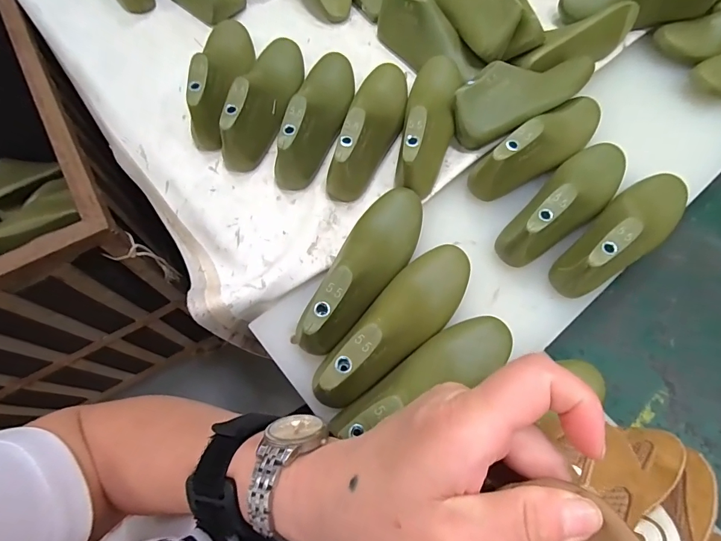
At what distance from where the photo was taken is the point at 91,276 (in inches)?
22.61

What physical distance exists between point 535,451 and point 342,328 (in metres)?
0.280

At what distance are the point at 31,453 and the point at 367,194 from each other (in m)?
0.422

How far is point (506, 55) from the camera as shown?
57.0 centimetres

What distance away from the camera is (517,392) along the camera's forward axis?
0.136m

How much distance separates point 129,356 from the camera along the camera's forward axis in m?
0.847

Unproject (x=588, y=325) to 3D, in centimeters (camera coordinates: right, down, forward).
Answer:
(29.9, 7.2, 51.2)

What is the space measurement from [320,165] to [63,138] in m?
0.374

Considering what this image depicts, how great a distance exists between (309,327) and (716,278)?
572 mm

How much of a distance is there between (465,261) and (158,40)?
59.2 cm

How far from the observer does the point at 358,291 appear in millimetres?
412

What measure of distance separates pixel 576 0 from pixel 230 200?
2.063ft

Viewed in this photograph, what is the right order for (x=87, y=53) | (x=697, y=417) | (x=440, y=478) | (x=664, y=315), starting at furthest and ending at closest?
(x=87, y=53) → (x=664, y=315) → (x=697, y=417) → (x=440, y=478)

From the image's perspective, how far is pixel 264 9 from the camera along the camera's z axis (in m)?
0.675

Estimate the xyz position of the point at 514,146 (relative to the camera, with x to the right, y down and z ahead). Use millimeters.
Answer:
(185, -149, 467)

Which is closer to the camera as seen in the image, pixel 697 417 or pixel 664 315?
pixel 697 417

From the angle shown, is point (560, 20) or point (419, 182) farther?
point (560, 20)

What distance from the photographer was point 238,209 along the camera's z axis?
515mm

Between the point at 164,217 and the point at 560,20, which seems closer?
the point at 164,217

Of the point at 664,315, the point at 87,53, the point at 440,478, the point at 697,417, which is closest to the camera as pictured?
the point at 440,478

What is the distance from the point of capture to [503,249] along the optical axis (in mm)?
469

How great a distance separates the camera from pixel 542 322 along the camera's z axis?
466mm

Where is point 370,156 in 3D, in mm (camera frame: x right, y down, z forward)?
(13, -149, 512)
